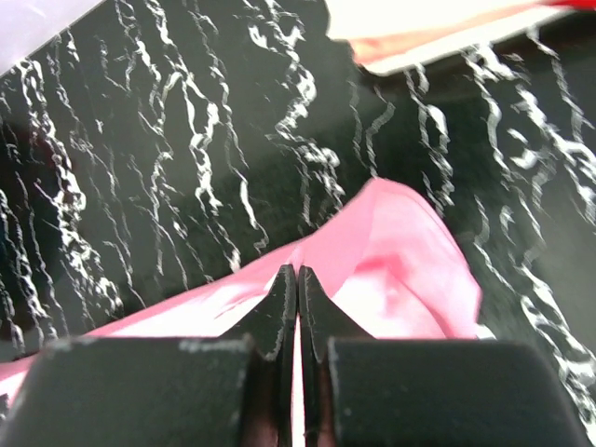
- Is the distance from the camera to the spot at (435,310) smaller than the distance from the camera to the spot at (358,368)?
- no
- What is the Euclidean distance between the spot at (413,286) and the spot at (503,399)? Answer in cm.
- 30.4 cm
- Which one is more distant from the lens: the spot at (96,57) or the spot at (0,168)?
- The farther one is the spot at (0,168).
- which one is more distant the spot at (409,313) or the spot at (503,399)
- It would be the spot at (409,313).
